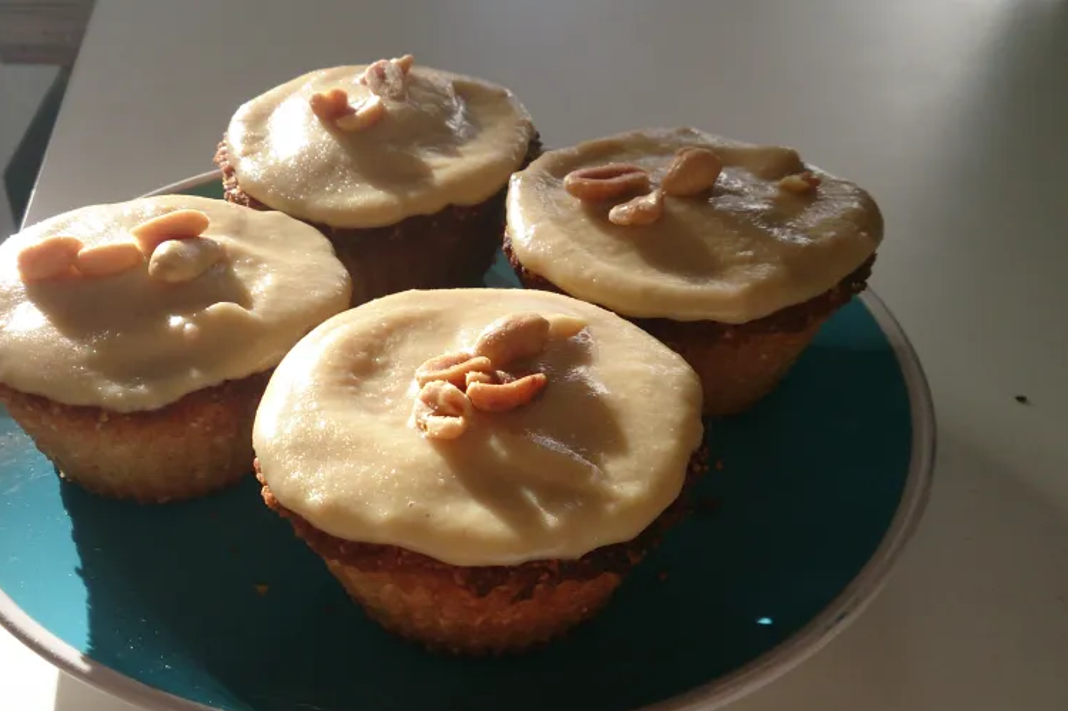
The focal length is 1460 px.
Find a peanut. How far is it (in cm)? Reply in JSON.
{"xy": [606, 183], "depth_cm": 30.1}
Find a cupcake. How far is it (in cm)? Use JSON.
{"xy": [478, 460], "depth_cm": 24.1}
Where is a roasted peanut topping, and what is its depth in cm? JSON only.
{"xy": [486, 374], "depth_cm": 25.1}
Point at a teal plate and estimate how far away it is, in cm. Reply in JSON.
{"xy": [397, 696], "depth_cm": 25.0}
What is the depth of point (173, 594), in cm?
26.7
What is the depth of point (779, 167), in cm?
31.3
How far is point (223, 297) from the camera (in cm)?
28.1
